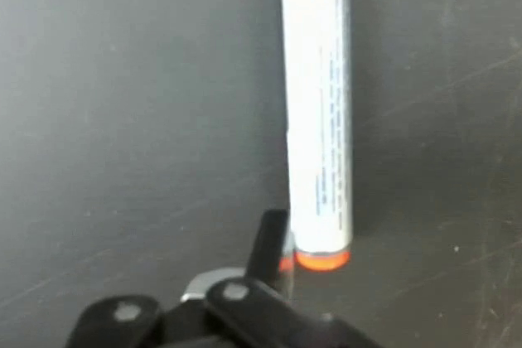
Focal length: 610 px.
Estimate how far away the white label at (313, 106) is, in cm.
16.7
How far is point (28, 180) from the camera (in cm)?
17.7
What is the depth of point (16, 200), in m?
0.179
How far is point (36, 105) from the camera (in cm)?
16.9
